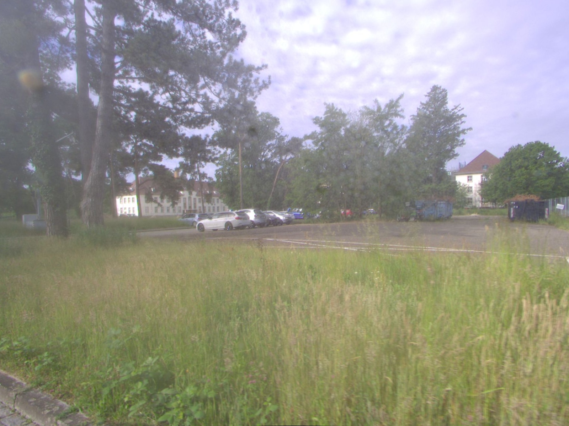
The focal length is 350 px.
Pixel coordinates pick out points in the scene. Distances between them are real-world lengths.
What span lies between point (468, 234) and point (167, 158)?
15.2 meters

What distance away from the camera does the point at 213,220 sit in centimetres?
2703

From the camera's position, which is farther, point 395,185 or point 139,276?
point 395,185

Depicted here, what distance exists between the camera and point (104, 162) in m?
14.3

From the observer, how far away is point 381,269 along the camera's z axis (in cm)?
449

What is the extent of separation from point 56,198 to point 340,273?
1306 centimetres

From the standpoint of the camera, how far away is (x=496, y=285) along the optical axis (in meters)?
4.43

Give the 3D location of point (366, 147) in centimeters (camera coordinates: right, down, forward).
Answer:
(739, -567, 3134)

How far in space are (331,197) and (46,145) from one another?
961 inches

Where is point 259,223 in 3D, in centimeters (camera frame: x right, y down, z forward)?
(-198, 79, 2843)

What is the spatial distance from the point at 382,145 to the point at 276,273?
2650cm

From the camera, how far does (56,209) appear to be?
13744 mm

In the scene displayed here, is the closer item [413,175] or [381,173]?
[381,173]

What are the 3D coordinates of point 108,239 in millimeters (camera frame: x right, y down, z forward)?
(-5837, 842, 11727)

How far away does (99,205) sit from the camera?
46.2 ft

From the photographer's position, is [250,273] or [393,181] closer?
[250,273]

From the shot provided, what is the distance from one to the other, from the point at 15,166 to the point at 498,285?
45068mm

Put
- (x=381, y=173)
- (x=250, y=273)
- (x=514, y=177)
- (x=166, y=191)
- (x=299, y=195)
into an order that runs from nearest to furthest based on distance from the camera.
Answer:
1. (x=250, y=273)
2. (x=381, y=173)
3. (x=299, y=195)
4. (x=166, y=191)
5. (x=514, y=177)

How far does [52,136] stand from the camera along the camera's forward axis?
13.9 meters

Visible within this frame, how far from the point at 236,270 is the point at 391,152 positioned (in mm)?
24252

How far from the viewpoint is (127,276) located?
181 inches

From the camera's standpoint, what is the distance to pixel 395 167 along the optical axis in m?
27.1

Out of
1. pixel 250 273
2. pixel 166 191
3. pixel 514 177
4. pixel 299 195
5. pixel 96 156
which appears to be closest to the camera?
pixel 250 273
